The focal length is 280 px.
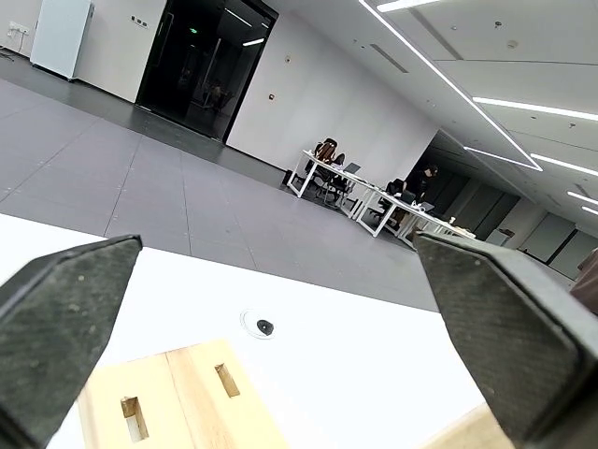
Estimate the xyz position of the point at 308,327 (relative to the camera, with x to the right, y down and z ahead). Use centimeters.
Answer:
(2.3, 15.2, 46.1)

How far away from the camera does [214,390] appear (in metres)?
0.247

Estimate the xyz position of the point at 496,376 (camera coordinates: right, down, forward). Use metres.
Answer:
(0.043, 0.031, 0.061)

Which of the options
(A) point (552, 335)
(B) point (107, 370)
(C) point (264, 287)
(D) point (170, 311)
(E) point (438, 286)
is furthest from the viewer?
(C) point (264, 287)

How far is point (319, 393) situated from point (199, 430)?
18.2cm

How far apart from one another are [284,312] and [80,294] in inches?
16.40

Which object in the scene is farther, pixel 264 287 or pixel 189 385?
pixel 264 287

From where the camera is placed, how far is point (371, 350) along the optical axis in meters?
0.493

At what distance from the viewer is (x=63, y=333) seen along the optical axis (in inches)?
2.39

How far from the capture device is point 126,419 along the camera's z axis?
0.210m

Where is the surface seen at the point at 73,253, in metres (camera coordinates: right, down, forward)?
(-0.051, 0.005, 0.066)

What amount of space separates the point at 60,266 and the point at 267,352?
0.345 meters

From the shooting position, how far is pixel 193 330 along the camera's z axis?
34.6 centimetres

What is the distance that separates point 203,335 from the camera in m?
0.346

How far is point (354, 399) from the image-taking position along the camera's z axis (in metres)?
0.374

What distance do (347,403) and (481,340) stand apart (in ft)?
1.163

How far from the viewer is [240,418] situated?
23.3 cm

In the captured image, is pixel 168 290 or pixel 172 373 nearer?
pixel 172 373

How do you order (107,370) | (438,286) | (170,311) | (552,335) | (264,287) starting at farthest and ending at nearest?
(264,287) → (170,311) → (107,370) → (438,286) → (552,335)

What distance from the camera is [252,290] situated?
18.87 inches

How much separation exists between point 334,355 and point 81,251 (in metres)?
0.421

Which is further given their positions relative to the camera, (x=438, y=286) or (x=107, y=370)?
(x=107, y=370)

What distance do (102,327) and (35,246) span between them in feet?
1.212
